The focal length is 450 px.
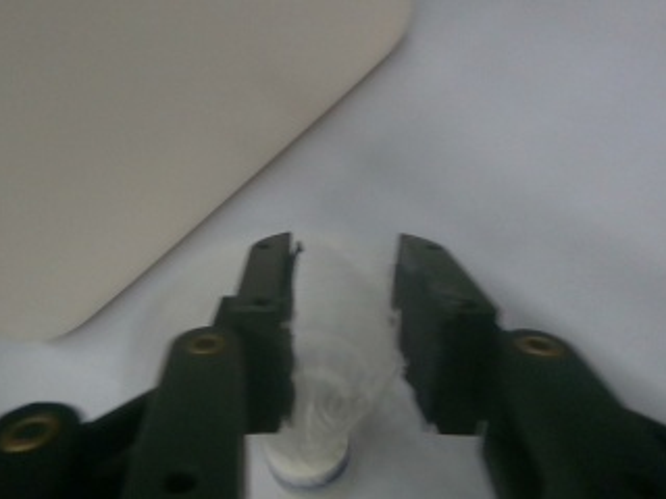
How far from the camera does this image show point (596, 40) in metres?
0.212

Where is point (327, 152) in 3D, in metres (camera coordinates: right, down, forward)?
(-0.003, -0.044, 0.208)

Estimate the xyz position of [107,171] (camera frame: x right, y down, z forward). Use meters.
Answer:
(-0.072, -0.025, 0.138)

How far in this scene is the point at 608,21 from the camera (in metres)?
0.216

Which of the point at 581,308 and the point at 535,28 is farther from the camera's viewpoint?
the point at 535,28

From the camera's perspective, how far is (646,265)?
16.5 cm

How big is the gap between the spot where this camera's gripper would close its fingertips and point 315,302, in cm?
6.4

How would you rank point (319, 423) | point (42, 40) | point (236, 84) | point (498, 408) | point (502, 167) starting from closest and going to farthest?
1. point (498, 408)
2. point (42, 40)
3. point (319, 423)
4. point (236, 84)
5. point (502, 167)

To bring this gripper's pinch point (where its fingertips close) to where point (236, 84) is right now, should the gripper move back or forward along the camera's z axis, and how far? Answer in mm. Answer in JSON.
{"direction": "forward", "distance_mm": 41}

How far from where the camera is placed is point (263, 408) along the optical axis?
79 mm

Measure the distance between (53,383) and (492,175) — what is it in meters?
0.201

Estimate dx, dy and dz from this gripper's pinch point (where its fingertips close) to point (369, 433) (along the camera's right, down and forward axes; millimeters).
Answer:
(12, 56, 41)

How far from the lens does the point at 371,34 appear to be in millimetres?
195

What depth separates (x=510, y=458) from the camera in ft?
0.204

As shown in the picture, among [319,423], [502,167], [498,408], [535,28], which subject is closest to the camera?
[498,408]

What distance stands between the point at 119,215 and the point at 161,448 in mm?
120

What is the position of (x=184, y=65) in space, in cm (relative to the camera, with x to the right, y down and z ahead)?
(-4.5, -5.6, 13.4)

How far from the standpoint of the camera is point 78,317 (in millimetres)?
174

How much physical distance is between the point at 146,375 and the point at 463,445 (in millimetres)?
119

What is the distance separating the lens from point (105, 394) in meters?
0.173

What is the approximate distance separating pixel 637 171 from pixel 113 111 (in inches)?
7.42

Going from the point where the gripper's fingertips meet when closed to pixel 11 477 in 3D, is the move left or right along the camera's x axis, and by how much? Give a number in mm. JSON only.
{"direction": "left", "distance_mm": 37}

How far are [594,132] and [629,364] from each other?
3.72 inches

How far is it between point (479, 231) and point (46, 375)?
18.7 cm

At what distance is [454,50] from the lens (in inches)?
8.79

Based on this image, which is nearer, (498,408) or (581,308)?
(498,408)

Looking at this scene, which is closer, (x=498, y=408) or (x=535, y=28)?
(x=498, y=408)
